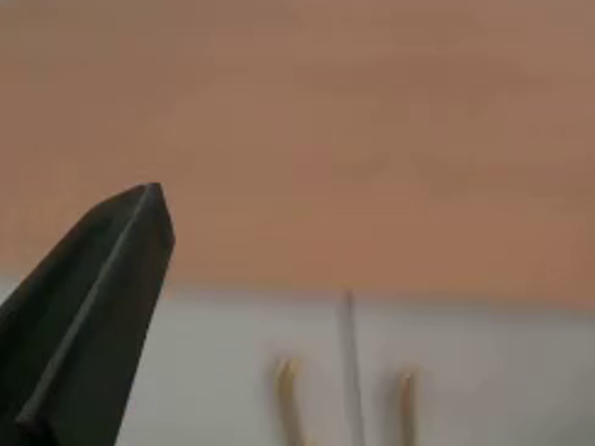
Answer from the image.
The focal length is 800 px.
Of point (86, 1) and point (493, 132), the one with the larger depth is point (86, 1).
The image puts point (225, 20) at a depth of 769 mm.
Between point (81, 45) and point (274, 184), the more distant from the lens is point (81, 45).
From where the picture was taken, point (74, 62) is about 725 mm away.
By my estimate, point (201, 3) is 807 mm from the camera.
